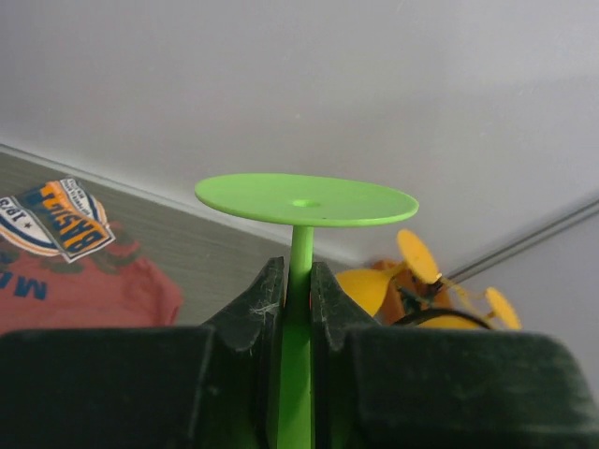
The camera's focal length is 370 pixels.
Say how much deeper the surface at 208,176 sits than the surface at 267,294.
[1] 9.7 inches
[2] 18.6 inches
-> 2
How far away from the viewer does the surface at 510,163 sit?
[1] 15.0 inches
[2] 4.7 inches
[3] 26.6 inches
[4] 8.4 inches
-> 3
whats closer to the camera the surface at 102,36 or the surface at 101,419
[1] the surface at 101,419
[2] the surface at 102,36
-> 1
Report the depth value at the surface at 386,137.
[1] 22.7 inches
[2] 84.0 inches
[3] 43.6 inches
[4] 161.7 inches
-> 1
